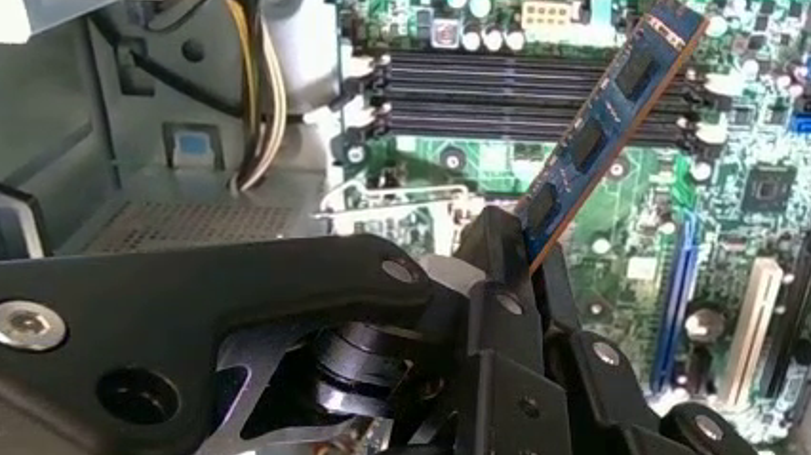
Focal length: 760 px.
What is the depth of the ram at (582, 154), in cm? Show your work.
Physical size ≈ 5.2 cm
Edges: (524, 238), (687, 6)
Apparent size = √((687 - 524)² + (238 - 6)²) = 284 px
Distance = focal length × physical size / apparent size = 760 × 5.2 / 284 = 13.9 cm
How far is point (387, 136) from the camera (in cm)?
33.0
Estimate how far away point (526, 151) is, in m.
0.34
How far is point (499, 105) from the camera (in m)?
0.32
